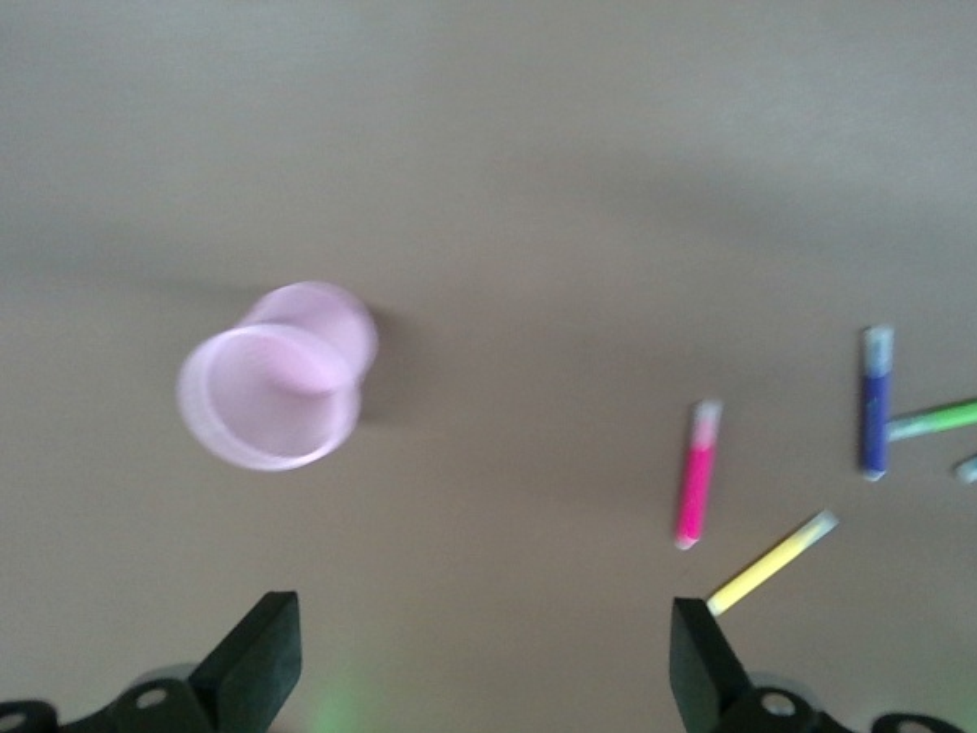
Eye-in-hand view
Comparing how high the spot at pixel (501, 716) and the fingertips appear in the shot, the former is lower.
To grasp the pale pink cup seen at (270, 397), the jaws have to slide left.
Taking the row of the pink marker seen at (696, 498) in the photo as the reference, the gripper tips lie below it.
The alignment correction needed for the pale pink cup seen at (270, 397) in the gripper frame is 16.3cm to the left and 3.9cm up.
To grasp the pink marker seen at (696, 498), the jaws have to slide right.
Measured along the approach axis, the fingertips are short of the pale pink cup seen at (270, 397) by 26.8cm.
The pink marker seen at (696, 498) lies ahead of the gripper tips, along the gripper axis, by 34.3cm.
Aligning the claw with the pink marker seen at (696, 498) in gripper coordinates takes 14.9cm to the right and 5.0cm down.
